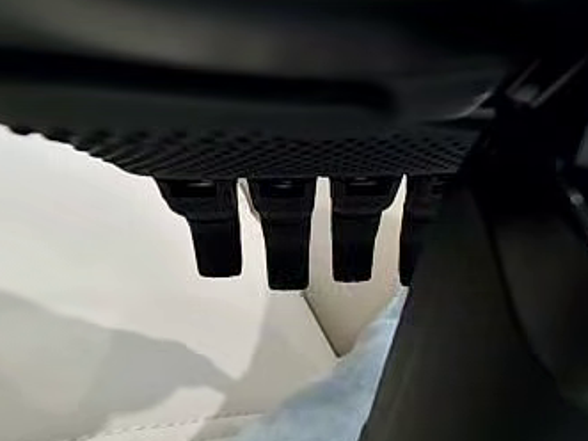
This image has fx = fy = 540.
The surface at (400,328) has a depth from the camera of 3.0in.
The surface at (416,349) lies at roughly 2.8in from the camera.
Measured from the camera, the surface at (370,438) is 3.3in away.
From the lens, the surface at (322,105) is about 2.6in away.
The surface at (322,105) and the surface at (15,125) sit about 1.6in from each other.
From where the picture was taken, the surface at (446,360) is about 2.5in away.
The surface at (15,125) is at a depth of 2.8in.
